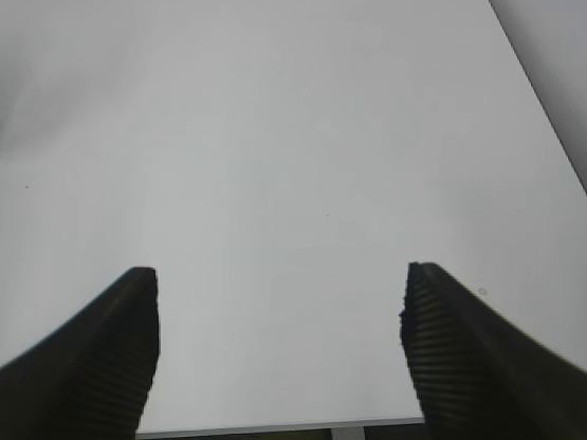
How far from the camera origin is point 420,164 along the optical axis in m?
0.438

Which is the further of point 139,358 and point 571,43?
point 571,43

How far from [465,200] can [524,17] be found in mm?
252

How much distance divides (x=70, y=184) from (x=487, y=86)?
15.24 inches

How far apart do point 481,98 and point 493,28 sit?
0.361ft

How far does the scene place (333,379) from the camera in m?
0.343

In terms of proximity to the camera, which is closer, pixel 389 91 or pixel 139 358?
pixel 139 358

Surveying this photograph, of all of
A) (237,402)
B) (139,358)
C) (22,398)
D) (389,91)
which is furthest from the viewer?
(389,91)

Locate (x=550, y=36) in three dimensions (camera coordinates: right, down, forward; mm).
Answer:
(248, -177, 499)

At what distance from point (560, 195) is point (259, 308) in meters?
0.252

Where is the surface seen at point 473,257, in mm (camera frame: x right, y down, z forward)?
(133, 27, 387)

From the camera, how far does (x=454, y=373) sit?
0.094 m

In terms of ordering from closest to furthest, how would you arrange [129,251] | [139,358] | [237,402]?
1. [139,358]
2. [237,402]
3. [129,251]

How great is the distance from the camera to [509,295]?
0.369m

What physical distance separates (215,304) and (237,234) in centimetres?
6.0

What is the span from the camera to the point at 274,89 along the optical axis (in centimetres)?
49.8

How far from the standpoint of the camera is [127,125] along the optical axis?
0.478 meters

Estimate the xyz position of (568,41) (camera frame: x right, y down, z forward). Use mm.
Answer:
(251, -163, 473)

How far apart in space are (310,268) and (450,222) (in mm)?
115

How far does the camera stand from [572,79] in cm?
47.1

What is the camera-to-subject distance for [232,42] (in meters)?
0.541

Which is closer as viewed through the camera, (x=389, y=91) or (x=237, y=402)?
(x=237, y=402)

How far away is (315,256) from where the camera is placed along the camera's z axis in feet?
1.293
